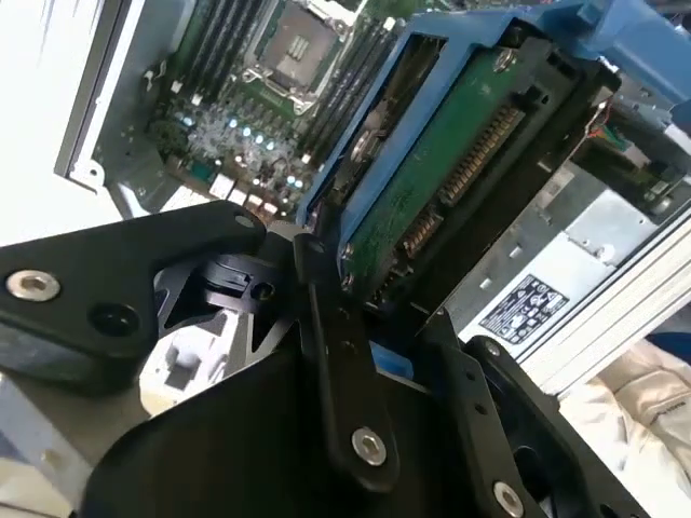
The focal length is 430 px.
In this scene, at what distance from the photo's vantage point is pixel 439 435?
3.24 inches

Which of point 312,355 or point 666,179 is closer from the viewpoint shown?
point 312,355

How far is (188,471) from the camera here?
0.055m

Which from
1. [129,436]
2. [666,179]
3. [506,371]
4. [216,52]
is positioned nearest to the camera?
[129,436]

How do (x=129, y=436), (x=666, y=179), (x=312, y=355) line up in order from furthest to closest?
1. (x=666, y=179)
2. (x=312, y=355)
3. (x=129, y=436)

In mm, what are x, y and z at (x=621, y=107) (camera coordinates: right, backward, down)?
(230, -353, -130)

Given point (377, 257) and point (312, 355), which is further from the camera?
point (377, 257)

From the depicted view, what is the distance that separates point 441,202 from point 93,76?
268 millimetres

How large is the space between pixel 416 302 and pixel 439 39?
0.081 m

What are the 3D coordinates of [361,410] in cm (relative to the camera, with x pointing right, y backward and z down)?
(0.2, -6.8, 2.4)

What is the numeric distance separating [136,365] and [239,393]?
0.65 inches

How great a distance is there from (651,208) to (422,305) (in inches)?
13.34

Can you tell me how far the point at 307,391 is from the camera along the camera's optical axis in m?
0.074

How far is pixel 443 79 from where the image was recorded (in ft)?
0.362

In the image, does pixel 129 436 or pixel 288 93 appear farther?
pixel 288 93

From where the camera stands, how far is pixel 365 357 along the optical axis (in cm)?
8.0

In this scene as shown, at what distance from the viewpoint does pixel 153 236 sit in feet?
0.275

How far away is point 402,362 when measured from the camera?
0.106 m

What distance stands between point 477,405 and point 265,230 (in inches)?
2.59

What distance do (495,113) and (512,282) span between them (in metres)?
0.290

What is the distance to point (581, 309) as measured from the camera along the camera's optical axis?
0.371m

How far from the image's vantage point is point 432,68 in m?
0.129

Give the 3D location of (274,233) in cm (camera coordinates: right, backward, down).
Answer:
(-1.9, -11.4, -0.8)
